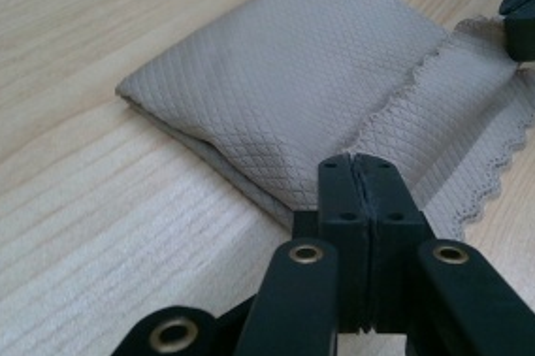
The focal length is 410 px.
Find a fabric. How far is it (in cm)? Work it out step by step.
Location: (323, 74)
Edges: (240, 8), (487, 196)
Size in pixels = √((487 - 240)² + (196 - 8)²) = 310 px
Physical size ≈ 11.9 cm
Distance from the camera = focal length × physical size / size in pixels = 410 × 11.9 / 310 = 15.7 cm
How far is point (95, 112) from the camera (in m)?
0.143
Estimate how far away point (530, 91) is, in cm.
17.5
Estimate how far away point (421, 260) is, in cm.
6.8
